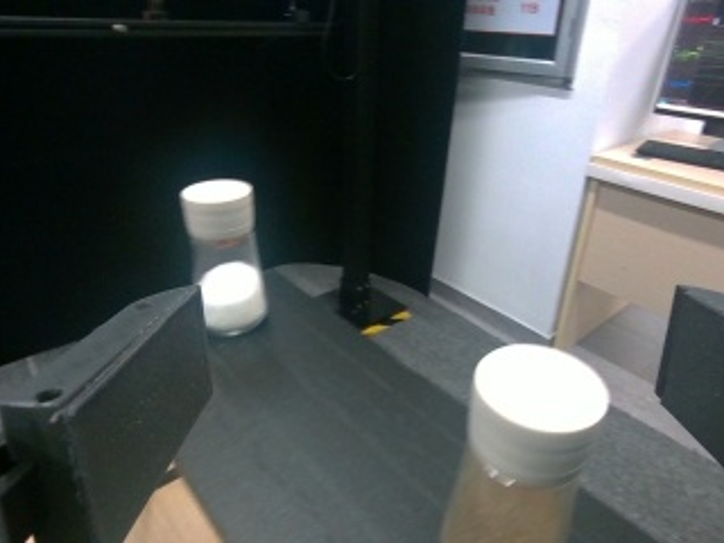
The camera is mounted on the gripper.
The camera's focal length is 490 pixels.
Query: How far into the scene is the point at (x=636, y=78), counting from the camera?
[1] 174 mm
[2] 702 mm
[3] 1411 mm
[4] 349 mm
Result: 3
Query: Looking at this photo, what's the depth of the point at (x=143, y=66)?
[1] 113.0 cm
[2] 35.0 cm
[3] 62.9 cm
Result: 1
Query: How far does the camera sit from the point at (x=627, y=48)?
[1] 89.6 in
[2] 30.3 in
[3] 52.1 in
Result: 3
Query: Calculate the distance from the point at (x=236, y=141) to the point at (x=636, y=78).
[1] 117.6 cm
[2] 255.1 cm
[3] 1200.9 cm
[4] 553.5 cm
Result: 1
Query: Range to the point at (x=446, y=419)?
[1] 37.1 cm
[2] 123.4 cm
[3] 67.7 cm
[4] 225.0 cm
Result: 1
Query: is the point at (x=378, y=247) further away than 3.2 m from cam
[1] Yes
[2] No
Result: 2
